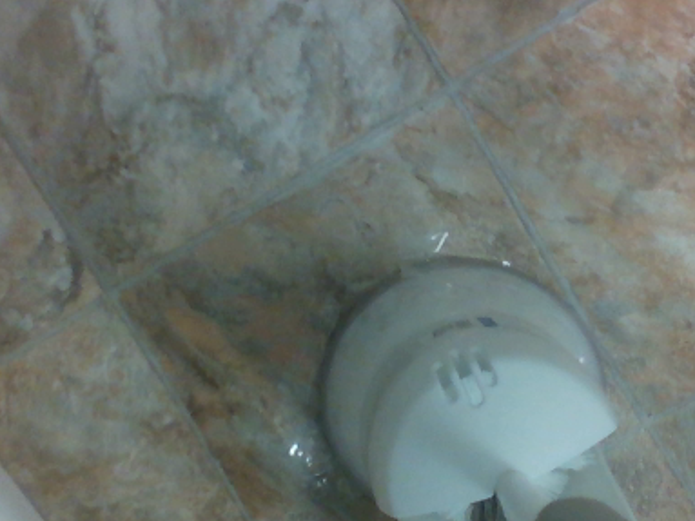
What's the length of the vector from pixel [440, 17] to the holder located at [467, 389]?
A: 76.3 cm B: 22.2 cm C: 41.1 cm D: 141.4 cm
B
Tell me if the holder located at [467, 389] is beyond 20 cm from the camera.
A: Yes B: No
A
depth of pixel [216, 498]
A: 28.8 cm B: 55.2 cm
B
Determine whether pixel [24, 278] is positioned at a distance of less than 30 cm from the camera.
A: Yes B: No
B
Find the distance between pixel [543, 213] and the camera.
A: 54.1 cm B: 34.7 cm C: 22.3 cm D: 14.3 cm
A
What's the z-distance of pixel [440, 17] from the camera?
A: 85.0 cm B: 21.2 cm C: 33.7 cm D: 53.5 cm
D
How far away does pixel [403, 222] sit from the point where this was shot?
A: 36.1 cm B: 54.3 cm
B
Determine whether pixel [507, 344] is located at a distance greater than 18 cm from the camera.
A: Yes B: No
A
